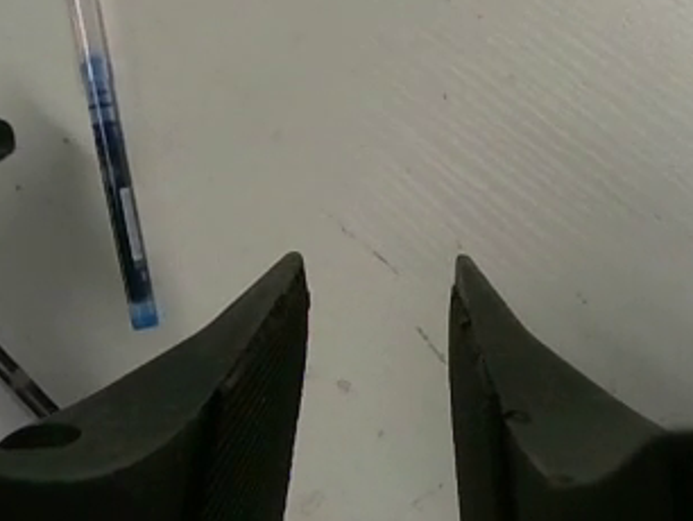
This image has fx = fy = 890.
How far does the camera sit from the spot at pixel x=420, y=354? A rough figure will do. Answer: 33 cm
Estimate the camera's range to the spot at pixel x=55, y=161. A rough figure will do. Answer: 38 cm
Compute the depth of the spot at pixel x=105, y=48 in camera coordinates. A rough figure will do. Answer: 36 cm
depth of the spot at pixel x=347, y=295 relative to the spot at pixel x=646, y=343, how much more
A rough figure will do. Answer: 5 cm
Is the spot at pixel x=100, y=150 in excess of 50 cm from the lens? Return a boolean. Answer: False
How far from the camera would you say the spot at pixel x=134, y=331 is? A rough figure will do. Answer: 38 cm
